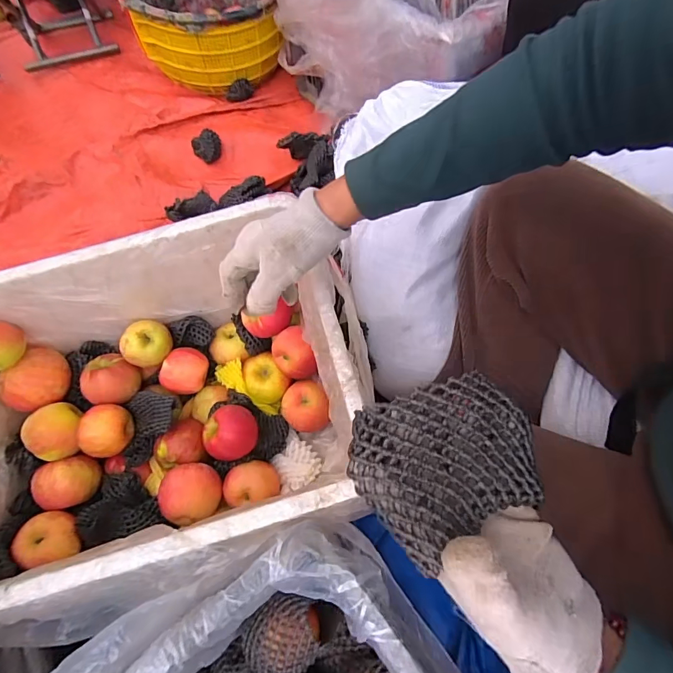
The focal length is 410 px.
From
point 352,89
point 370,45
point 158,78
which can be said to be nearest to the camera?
point 370,45

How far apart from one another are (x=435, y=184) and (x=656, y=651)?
32.4 centimetres

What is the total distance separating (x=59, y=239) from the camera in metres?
0.84

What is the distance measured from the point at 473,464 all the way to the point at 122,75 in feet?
4.33

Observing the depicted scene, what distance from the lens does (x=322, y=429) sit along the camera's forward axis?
0.62 m

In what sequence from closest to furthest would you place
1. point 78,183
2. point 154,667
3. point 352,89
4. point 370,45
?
point 154,667, point 370,45, point 352,89, point 78,183

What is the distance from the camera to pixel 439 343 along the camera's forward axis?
0.51 metres

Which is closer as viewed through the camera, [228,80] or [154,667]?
[154,667]

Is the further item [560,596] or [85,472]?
[85,472]

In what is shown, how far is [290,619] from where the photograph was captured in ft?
1.22

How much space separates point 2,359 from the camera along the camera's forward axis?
1.650 feet

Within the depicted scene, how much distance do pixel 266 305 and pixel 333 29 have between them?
60.0cm

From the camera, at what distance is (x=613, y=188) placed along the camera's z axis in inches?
15.61

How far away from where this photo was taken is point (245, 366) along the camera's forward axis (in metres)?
0.62

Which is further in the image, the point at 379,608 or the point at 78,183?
the point at 78,183

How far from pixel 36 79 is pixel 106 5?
1.311ft

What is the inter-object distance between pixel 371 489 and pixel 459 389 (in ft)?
0.27

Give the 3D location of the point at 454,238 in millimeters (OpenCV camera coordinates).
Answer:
(140, -117, 489)

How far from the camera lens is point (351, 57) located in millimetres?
698

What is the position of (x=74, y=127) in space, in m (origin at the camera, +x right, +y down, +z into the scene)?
(-0.649, -0.516, 1.016)

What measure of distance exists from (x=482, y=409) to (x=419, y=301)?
10.25 inches

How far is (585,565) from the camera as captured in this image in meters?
0.30

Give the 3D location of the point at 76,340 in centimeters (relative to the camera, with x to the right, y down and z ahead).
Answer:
(-36.8, 0.5, 58.1)
